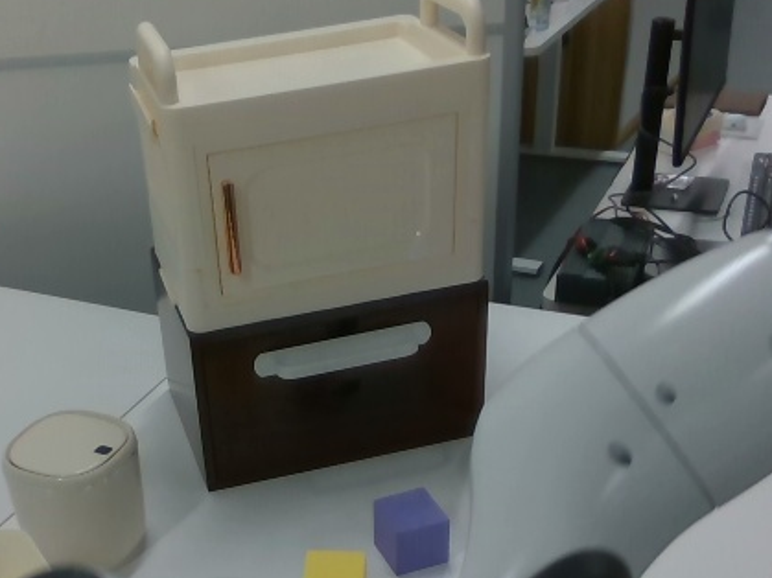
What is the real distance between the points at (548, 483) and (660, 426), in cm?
5.5
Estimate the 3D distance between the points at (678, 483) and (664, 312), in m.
0.08
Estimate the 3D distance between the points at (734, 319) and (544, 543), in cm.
12.9
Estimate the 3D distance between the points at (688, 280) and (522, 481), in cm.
12.0
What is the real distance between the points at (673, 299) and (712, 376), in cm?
4.2
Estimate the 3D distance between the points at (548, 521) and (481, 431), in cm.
6.4
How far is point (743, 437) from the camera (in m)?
0.49
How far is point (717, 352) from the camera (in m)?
0.49
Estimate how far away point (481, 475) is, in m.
0.53
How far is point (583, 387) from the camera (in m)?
0.51
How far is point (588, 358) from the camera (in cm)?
51.8
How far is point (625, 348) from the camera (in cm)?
50.9
